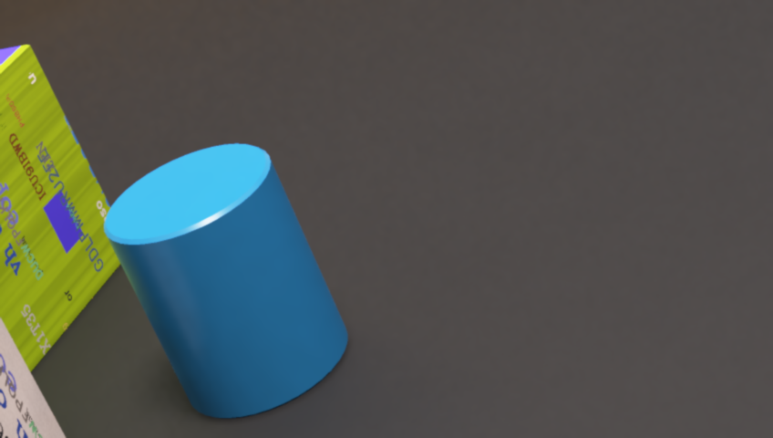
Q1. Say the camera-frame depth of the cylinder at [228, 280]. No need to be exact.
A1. Around 60 cm.

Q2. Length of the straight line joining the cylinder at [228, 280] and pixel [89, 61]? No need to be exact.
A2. Around 41 cm.

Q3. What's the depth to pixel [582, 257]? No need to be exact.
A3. Around 63 cm.

